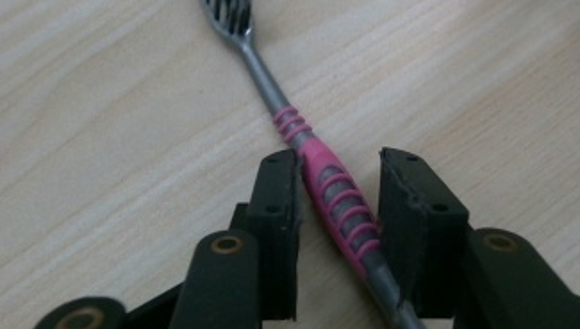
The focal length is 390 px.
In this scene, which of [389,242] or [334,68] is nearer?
[389,242]

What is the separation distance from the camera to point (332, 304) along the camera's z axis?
0.359 ft

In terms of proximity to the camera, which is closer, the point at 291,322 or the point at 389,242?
the point at 389,242

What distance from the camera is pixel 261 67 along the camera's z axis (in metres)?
0.119

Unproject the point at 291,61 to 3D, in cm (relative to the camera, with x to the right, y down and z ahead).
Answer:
(0.1, -3.2, 12.1)

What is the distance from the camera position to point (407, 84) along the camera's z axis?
0.117 meters

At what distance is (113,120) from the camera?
0.122 meters

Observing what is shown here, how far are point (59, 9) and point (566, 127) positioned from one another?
16.4 centimetres

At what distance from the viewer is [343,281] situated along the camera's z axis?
110 mm

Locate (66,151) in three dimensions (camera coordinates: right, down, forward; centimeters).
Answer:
(-6.8, -0.4, 12.1)

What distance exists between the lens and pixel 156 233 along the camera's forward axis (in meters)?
0.115

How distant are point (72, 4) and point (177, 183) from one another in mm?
70

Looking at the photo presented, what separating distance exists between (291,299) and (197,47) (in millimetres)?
85

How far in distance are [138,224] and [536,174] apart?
118 millimetres

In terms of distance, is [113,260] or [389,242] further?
[113,260]

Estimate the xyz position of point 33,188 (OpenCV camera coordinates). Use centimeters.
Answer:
(-7.7, 0.7, 12.0)

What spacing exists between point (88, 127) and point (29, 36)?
38mm

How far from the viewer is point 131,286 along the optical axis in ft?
0.373

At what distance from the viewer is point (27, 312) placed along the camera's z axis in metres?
0.114

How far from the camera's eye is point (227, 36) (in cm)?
12.1

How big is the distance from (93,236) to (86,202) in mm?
10
